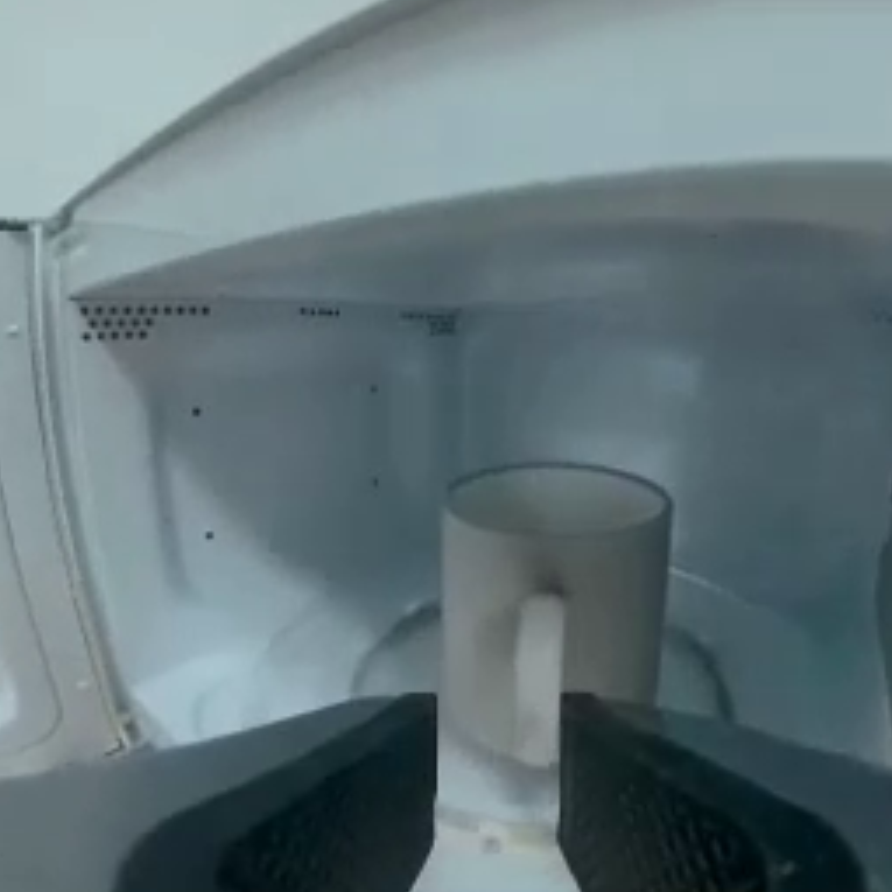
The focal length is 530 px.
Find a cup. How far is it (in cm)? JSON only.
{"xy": [550, 554], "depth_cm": 15.0}
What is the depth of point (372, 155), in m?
0.079
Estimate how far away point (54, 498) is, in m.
0.173
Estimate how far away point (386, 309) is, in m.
0.333
